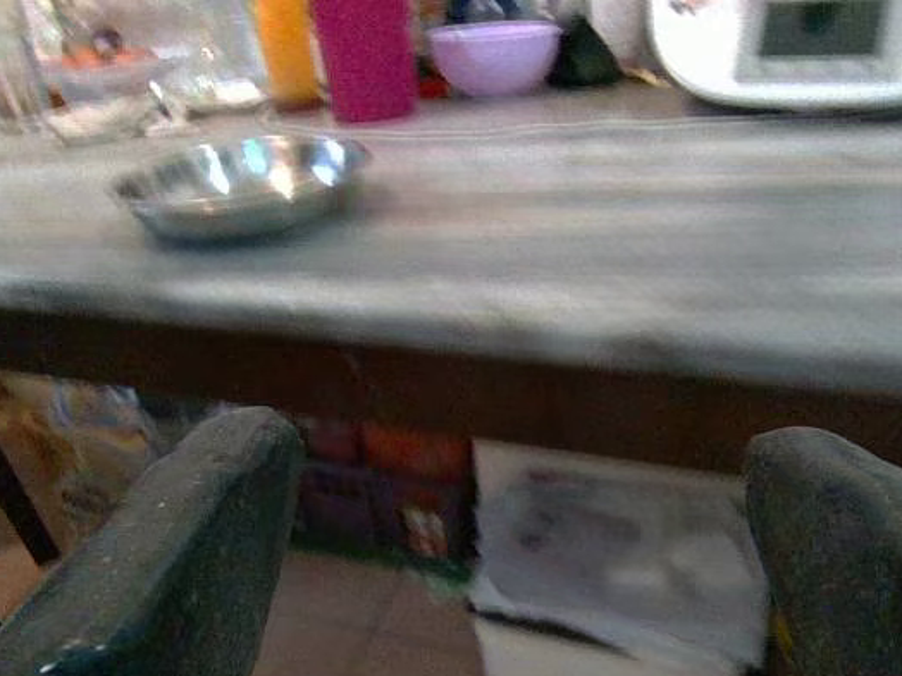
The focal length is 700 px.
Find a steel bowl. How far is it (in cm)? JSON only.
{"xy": [238, 183], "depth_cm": 47.8}
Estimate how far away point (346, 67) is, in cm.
66.1
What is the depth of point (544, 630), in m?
0.771
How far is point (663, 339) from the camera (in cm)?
27.8
